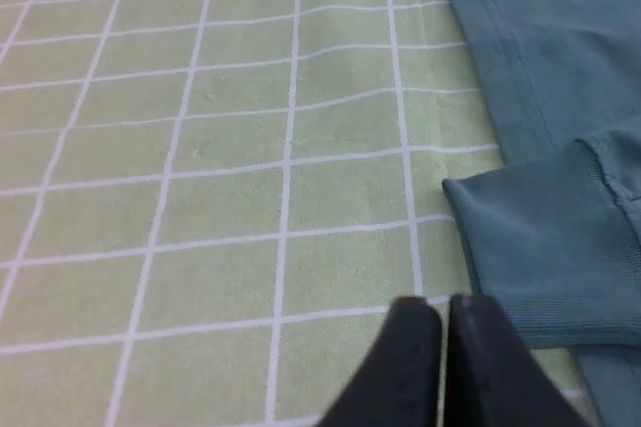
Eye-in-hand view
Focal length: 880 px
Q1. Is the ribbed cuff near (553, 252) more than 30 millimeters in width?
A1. Yep.

